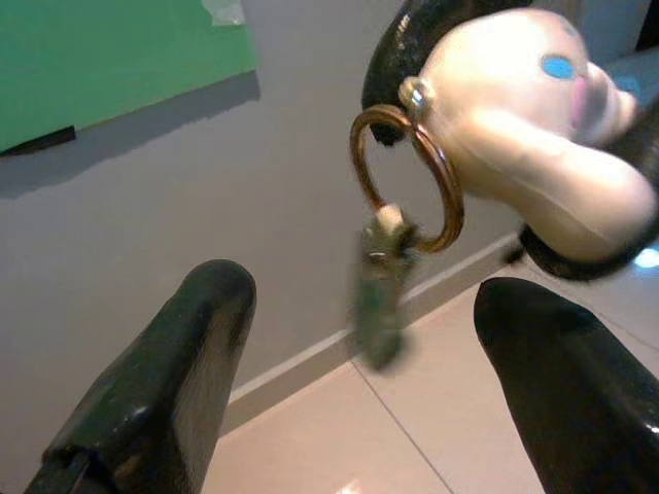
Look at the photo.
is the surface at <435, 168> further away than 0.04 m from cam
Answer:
Yes
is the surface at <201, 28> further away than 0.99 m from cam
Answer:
No
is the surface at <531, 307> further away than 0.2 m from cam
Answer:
No
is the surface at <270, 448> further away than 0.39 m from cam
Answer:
Yes
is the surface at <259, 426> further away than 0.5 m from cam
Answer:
Yes
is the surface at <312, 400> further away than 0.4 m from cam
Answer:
Yes
